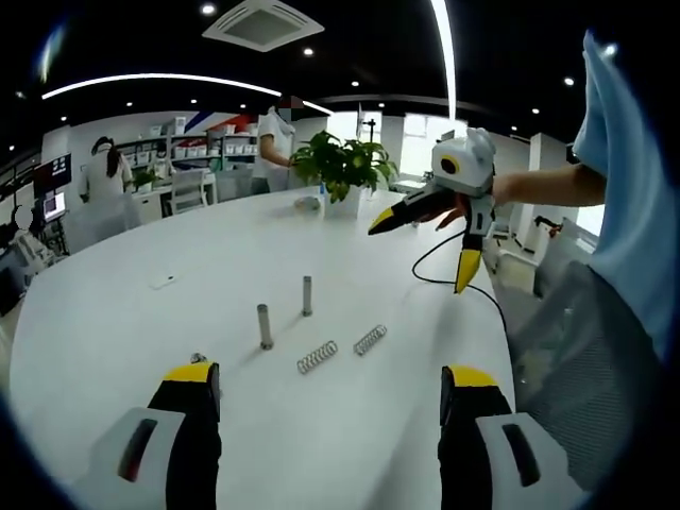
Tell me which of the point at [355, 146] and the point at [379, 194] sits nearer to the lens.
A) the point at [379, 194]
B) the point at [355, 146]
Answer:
B
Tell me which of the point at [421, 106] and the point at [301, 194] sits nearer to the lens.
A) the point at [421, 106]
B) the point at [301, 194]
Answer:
B
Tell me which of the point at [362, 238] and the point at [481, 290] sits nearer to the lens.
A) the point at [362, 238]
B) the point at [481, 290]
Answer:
B
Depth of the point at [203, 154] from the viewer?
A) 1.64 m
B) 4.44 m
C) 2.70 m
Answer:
B
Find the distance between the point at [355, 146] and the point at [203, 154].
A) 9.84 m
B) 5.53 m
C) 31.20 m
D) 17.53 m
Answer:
B
